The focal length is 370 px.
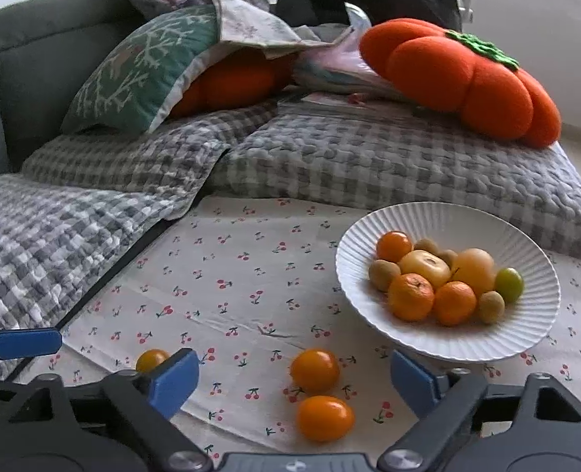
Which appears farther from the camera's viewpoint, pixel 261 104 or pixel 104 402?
pixel 261 104

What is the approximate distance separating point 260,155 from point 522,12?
2158 millimetres

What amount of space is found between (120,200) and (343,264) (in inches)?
11.67

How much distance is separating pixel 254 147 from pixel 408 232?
246mm

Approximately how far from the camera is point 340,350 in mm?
292

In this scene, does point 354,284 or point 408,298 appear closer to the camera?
point 408,298

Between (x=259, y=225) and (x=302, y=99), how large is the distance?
0.27 meters

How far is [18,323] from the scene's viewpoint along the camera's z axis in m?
0.29

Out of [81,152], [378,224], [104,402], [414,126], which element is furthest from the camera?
[81,152]

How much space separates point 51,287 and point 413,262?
36.1 cm

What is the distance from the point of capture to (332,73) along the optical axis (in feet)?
2.09

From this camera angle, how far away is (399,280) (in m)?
0.28

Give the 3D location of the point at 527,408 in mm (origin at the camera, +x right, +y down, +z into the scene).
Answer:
(54, 37, 63)

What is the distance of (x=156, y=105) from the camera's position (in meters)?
0.53

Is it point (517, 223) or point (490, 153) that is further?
point (490, 153)

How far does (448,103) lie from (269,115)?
0.34 meters

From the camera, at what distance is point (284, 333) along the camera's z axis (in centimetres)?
31.3

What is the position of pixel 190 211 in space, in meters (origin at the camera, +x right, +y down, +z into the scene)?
(-0.137, -0.035, 0.494)

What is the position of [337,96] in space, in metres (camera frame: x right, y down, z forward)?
(0.085, -0.256, 0.634)

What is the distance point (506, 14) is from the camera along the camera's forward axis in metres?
1.61

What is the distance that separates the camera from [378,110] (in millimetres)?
560

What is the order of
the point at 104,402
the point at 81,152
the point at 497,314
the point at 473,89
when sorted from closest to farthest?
the point at 104,402, the point at 497,314, the point at 473,89, the point at 81,152

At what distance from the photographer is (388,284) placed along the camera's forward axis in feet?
0.97
